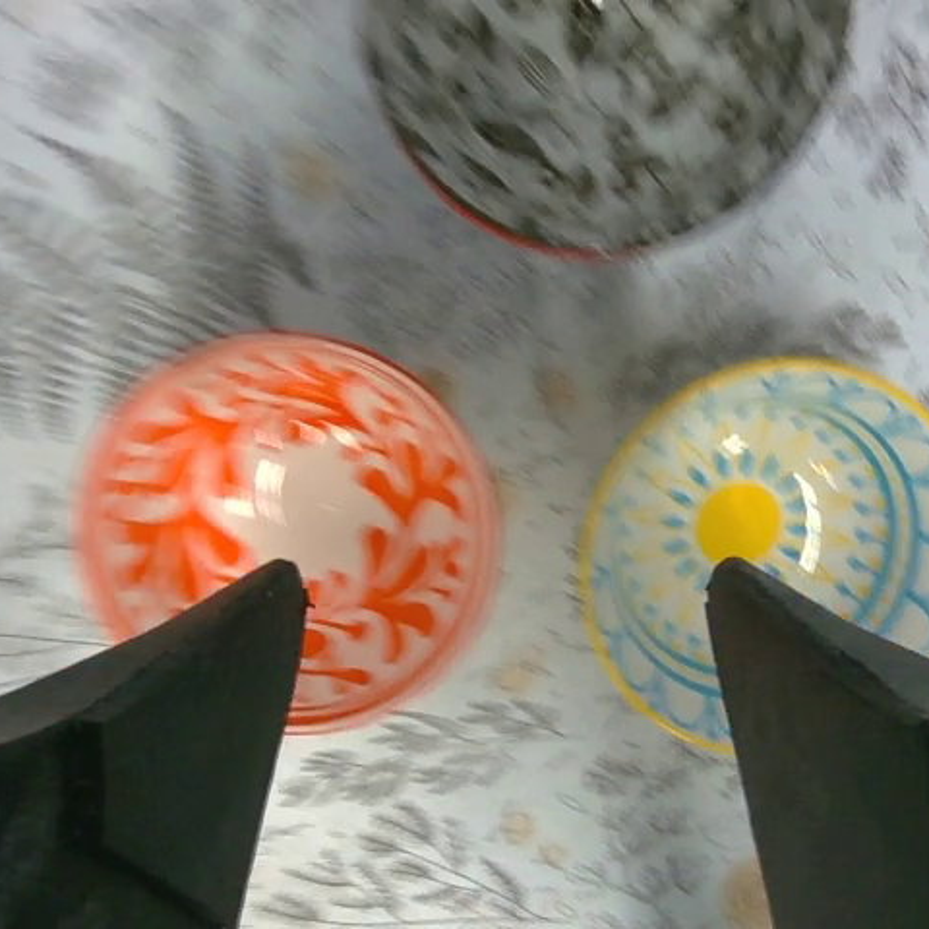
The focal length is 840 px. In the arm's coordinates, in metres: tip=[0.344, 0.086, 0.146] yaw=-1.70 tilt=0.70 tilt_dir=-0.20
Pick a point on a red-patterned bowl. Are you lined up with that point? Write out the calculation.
Red-patterned bowl: at (281, 453)
Where the gripper would land, going straight down: (491, 484)
Gap right in the image ≈ -0.067 m
Gap up in the image ≈ 0.004 m
Image right, in the arm's axes = (cos(yaw), sin(yaw)) = (cos(-1.70), sin(-1.70)) = (-0.129, -0.992)
Image up, in the arm's axes = (-sin(yaw), cos(yaw)) = (0.992, -0.129)
Move = gap right × image right + gap up × image up = -0.067 × (-0.129, -0.992) + 0.004 × (0.992, -0.129) = (0.013, 0.066) m
Target = tip + move = (0.344, 0.086) + (0.013, 0.066) = (0.357, 0.152) m
Distance to move = √(0.013² + 0.066²) = 0.067 m
Lined up (within 0.02 m)? 0.067 ≥ 0.02, so no
